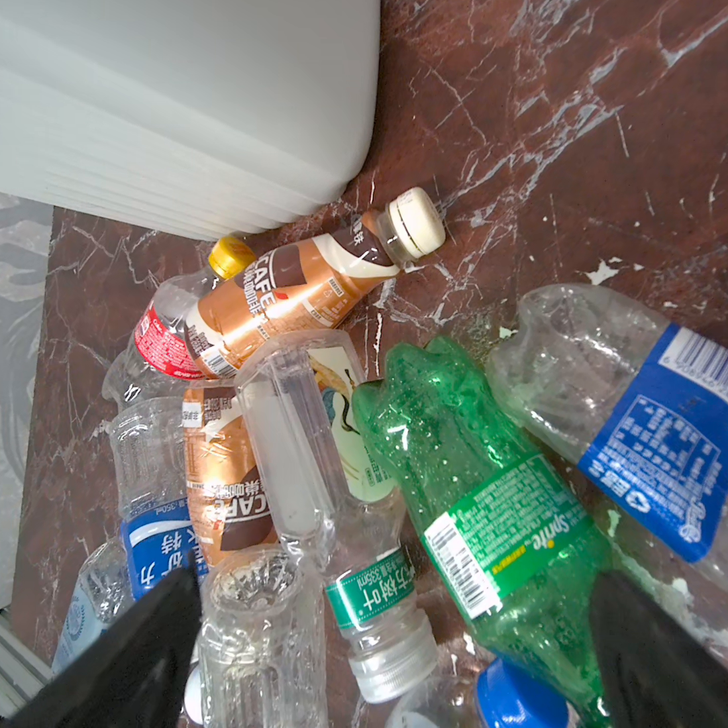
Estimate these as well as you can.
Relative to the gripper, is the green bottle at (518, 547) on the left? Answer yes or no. No.
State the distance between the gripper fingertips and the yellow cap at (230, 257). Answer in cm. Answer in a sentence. The Euclidean distance from the gripper fingertips to the yellow cap at (230, 257) is 25.0 centimeters.
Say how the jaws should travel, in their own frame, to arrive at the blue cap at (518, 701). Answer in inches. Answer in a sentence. Move 1.9 inches to the right, 3.8 inches down and 1.0 inches forward.
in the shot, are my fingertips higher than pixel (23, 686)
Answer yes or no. Yes.
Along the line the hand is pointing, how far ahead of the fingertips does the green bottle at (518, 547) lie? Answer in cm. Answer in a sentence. The axial distance from the jaws to the green bottle at (518, 547) is 4.3 centimeters.
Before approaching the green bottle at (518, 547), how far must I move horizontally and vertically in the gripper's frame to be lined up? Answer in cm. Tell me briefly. It's 4.5 centimeters to the right and 4.2 centimeters down.
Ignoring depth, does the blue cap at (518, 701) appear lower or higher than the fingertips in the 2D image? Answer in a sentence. In the 2D image, the blue cap at (518, 701) appears lower than the fingertips.
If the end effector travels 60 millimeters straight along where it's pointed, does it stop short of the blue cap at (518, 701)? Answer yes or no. No.
